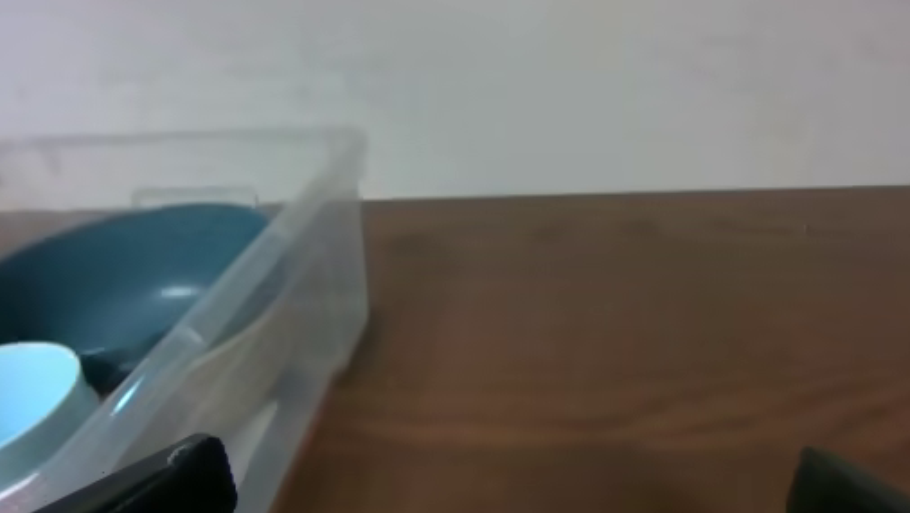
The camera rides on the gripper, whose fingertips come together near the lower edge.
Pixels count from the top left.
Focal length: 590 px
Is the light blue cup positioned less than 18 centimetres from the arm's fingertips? no
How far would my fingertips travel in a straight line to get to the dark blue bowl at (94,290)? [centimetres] about 38.0 centimetres
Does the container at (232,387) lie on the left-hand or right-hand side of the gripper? left
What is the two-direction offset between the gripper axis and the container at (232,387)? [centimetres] 11.8 centimetres left, 7.9 centimetres down
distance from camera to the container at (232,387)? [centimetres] about 25.4 centimetres
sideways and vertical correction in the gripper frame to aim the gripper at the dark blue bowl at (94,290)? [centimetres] 26.3 centimetres left, 9.1 centimetres down
